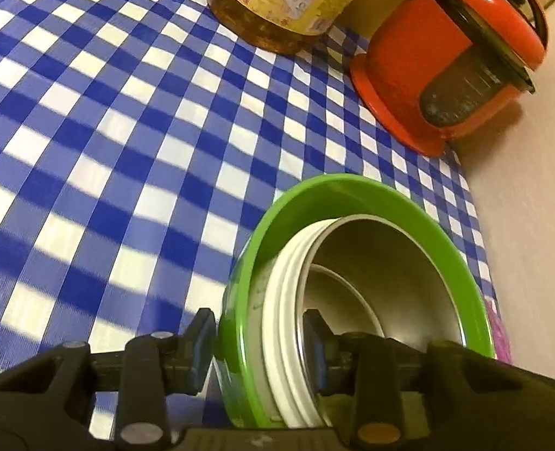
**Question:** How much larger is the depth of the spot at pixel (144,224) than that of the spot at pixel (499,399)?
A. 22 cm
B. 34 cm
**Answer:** A

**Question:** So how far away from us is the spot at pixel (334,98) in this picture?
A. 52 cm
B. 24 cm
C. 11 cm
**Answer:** A

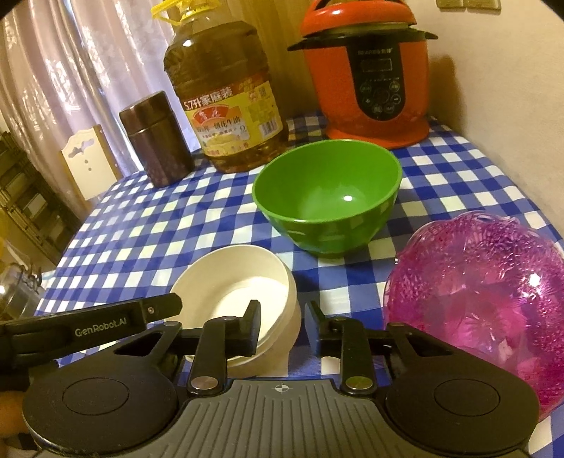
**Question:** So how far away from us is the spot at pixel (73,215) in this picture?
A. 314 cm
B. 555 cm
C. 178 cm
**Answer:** C

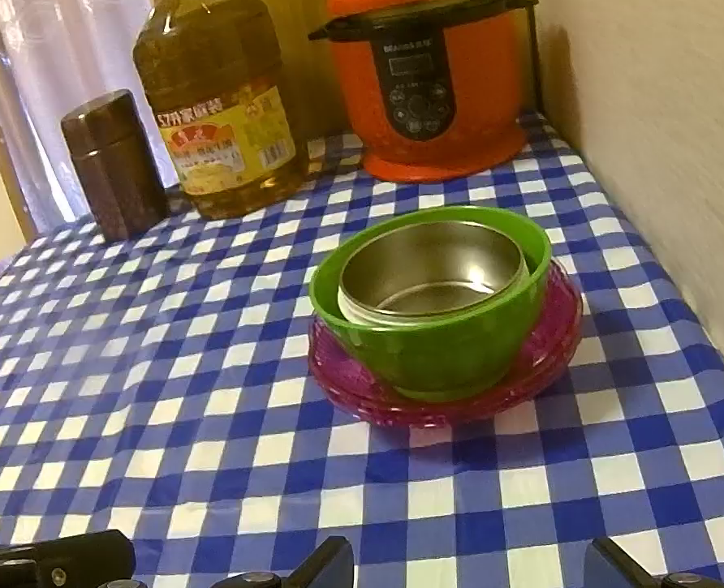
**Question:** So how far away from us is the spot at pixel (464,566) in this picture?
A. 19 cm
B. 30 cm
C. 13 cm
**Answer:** B

